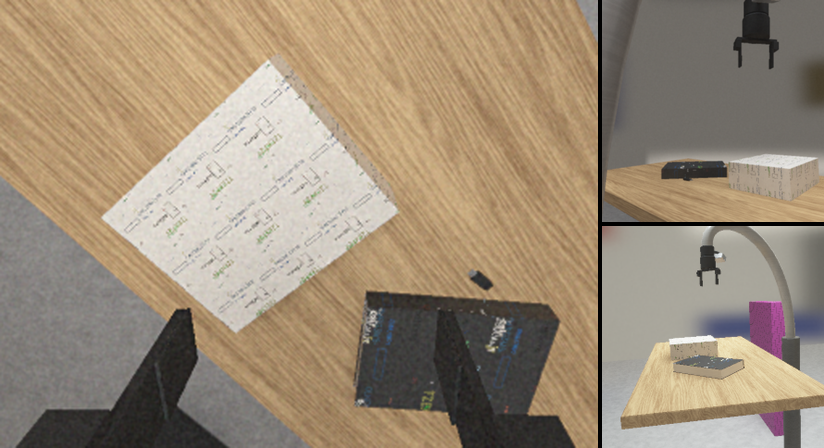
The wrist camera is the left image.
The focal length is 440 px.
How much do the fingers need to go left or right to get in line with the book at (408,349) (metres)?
Right 0.078 m
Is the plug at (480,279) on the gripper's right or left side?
Right
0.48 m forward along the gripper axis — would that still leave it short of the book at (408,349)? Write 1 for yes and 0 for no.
0
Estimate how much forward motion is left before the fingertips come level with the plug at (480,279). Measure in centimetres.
About 30.2 cm
